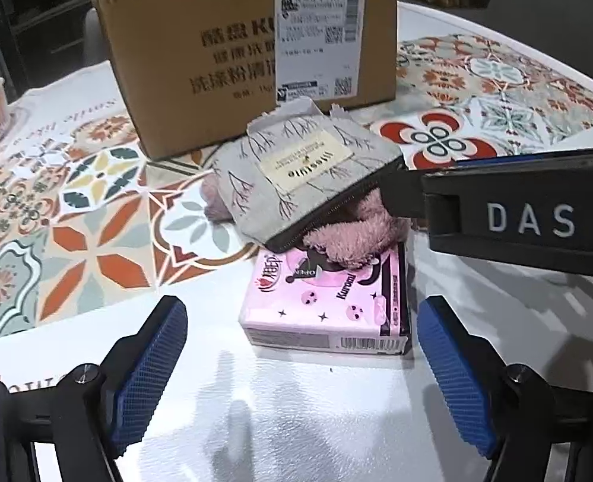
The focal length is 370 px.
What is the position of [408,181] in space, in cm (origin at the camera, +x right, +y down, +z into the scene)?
(4.3, -2.2, 13.4)

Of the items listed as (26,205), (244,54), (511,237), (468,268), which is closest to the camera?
(511,237)

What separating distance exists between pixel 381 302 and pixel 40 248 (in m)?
0.25

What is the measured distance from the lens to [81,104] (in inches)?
16.85

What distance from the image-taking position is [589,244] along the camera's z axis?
0.05 m

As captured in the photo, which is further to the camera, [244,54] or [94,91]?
[94,91]

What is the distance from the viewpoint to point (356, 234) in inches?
6.48

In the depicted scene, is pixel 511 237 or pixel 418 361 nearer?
pixel 511 237

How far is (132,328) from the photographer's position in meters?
0.18

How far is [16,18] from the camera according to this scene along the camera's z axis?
2262mm

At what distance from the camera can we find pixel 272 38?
0.24 m

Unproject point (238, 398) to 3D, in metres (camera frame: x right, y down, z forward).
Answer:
(-0.026, 0.072, 0.155)

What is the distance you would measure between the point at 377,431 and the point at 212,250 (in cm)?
13.8

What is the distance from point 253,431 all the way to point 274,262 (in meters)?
0.08

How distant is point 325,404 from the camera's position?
0.493 ft

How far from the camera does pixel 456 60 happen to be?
1.287 feet

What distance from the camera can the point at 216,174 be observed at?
20.0 centimetres

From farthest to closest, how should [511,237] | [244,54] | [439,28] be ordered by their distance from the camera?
[439,28] → [244,54] → [511,237]

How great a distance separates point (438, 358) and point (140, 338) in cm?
8.4

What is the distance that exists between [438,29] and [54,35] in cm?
337.2

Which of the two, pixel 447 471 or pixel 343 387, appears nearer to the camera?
pixel 447 471

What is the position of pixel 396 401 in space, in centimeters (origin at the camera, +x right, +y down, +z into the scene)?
(4.4, 7.2, 14.7)

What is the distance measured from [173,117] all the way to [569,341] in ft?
1.00
